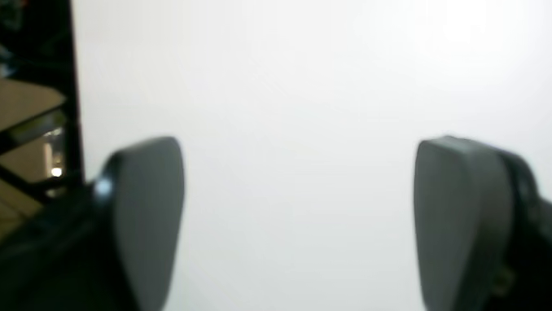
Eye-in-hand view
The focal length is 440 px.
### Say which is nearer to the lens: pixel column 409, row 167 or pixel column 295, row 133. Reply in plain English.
The nearer one is pixel column 409, row 167.

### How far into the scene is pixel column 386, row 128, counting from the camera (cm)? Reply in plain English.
Maybe 21.4 cm.

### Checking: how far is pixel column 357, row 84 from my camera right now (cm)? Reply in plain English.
22.8 cm or so.

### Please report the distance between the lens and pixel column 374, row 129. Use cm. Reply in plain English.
Roughly 21.8 cm.

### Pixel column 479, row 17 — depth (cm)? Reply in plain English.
I'd estimate 19.1 cm.

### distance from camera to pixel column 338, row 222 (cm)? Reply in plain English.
I'd estimate 22.6 cm.

